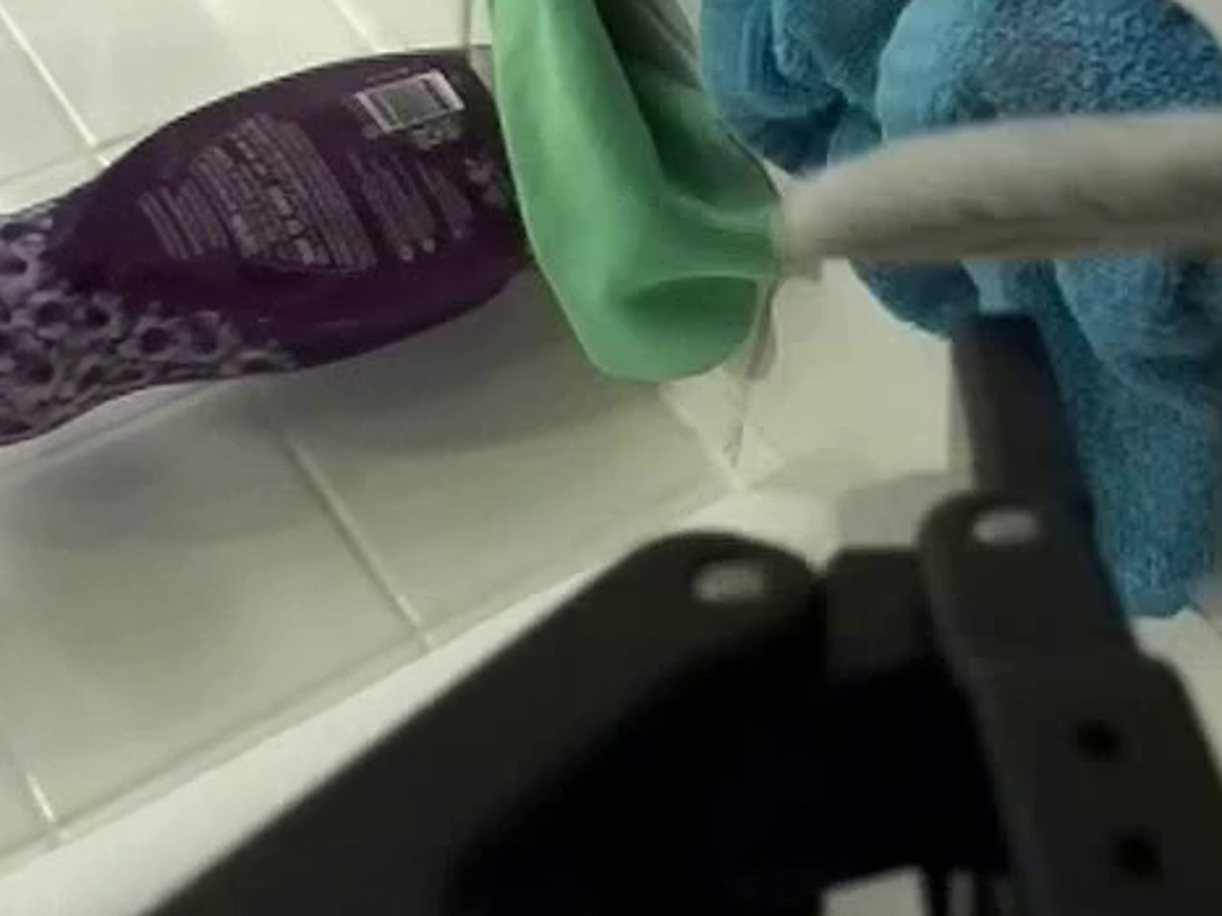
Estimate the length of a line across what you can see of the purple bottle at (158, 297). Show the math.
True size ~ 6.7 cm
Edge pixels: (118, 163), (184, 384)
Size in pixels = sqrt((184 - 118)**2 + (384 - 163)**2) = 231 px
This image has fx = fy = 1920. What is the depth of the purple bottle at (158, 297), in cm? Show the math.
Distance = focal length * true size / size in pixels = 1920 * 6.7 / 231 = 55.7 cm
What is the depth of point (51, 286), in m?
0.54
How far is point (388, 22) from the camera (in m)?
0.67
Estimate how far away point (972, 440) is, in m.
0.14
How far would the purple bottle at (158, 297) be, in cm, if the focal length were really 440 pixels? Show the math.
Distance = focal length * true size / size in pixels = 440 * 6.7 / 231 = 12.8 cm
